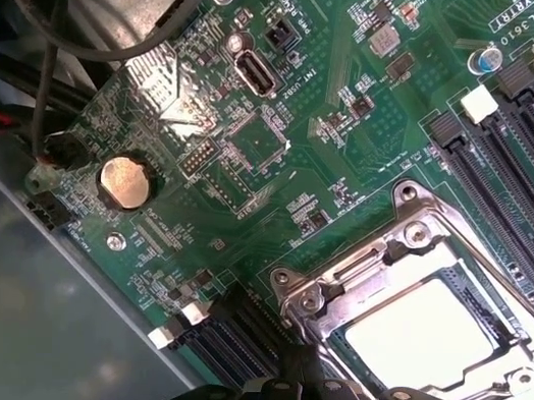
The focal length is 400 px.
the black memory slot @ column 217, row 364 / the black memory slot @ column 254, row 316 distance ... 3.1 centimetres.
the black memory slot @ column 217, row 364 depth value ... 17.3 centimetres.
